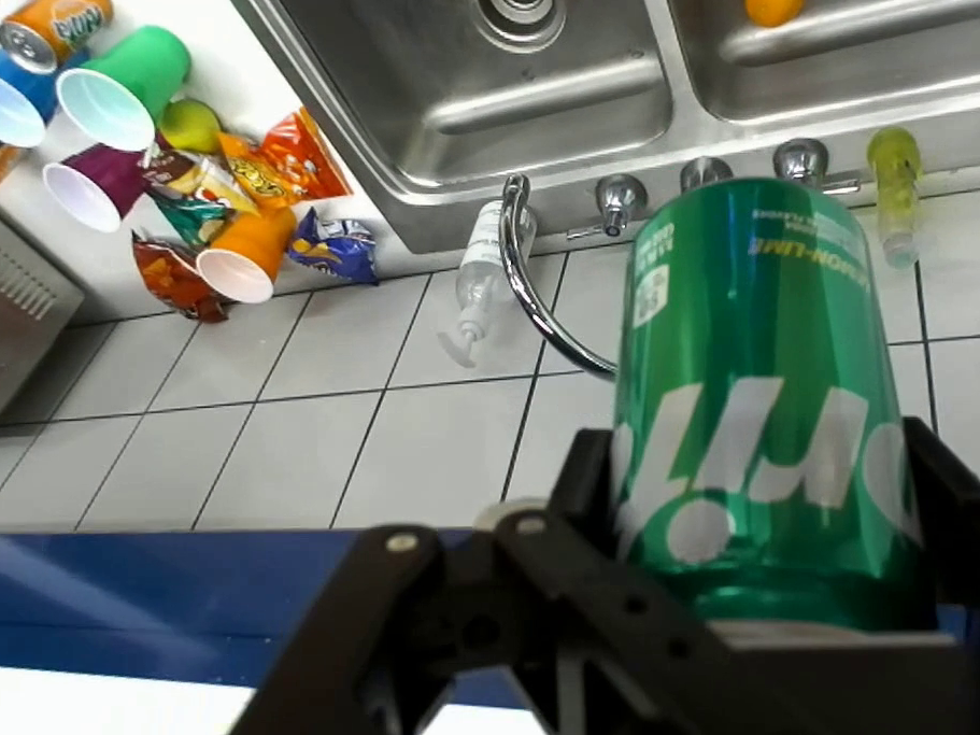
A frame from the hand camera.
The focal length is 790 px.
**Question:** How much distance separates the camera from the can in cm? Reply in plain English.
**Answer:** Looks like 13.8 cm.

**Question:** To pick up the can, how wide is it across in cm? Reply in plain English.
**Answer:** It measures about 5.2 cm.

